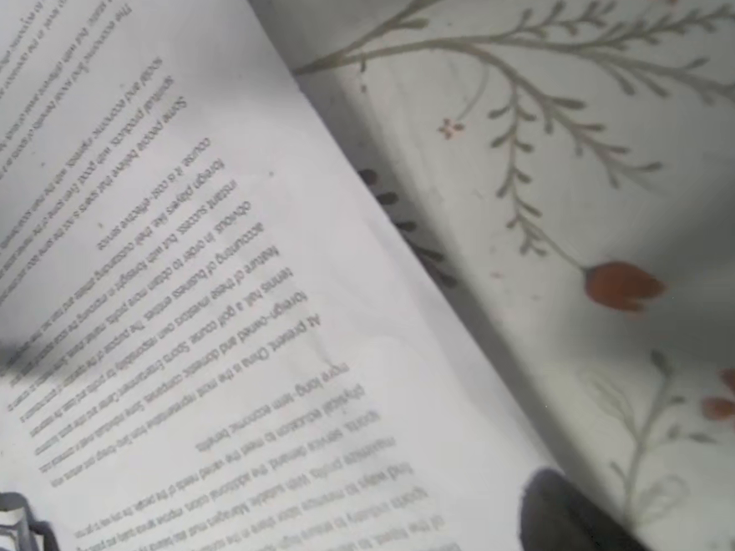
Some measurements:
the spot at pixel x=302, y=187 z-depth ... 13.6 centimeters
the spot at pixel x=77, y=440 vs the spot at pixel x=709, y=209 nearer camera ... the spot at pixel x=709, y=209
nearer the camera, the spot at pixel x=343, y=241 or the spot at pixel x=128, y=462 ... the spot at pixel x=343, y=241
